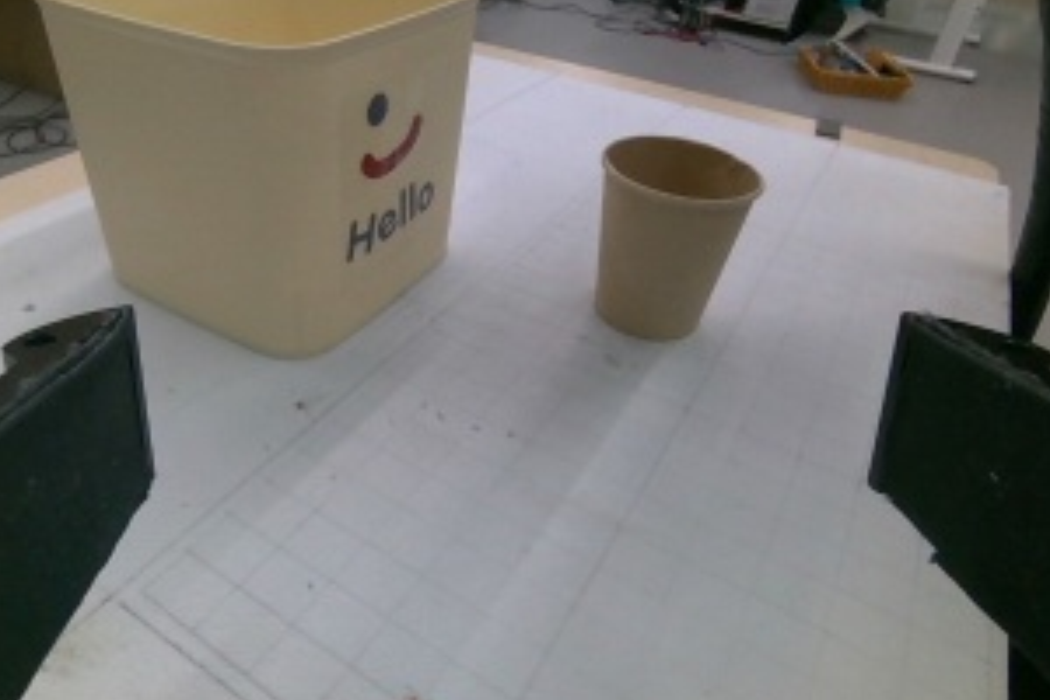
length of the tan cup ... 98 mm
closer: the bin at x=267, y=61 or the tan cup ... The bin
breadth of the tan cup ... 59 mm
